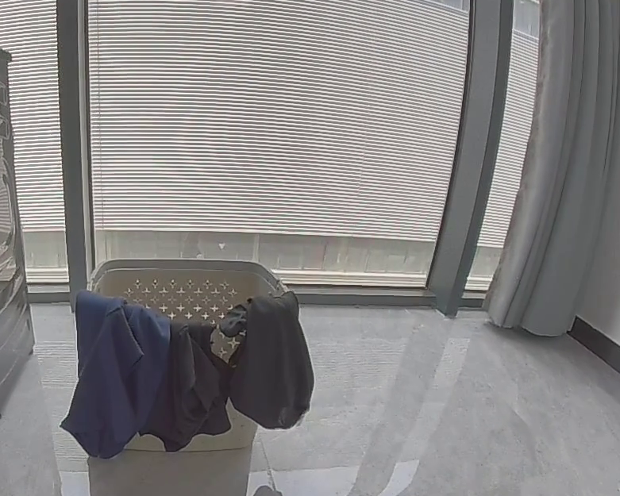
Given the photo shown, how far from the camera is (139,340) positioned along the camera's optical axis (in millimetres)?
614

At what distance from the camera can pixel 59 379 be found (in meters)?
0.891

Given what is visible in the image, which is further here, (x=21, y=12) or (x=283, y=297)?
(x=21, y=12)

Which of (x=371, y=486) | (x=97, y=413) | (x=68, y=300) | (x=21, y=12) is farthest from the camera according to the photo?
(x=68, y=300)

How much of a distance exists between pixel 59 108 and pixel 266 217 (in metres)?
0.832

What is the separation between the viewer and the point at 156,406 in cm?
65.7

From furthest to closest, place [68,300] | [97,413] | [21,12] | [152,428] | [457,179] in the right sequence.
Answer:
[457,179], [68,300], [21,12], [152,428], [97,413]

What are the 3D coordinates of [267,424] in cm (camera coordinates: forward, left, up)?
(70.8, 6.1, -31.4)

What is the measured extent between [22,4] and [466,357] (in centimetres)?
188.1

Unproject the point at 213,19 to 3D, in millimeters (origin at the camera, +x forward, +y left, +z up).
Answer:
(1309, 267, 771)

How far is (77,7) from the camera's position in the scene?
1.013 metres

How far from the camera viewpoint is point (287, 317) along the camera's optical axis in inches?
27.98

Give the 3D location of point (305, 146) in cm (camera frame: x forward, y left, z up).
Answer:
(155.7, 0.7, 36.7)

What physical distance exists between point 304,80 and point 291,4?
0.266m

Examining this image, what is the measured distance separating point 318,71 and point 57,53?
0.873 meters

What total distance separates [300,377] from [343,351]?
63.3 centimetres

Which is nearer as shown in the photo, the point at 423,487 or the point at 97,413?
the point at 97,413

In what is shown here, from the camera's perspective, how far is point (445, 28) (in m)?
1.619

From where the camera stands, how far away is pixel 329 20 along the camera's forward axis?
4.760 feet

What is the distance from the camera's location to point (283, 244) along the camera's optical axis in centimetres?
164.4

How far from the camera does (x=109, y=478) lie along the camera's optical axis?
2.125 ft

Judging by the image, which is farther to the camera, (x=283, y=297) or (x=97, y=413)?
(x=283, y=297)

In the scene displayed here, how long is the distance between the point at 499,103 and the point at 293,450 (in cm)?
142.8
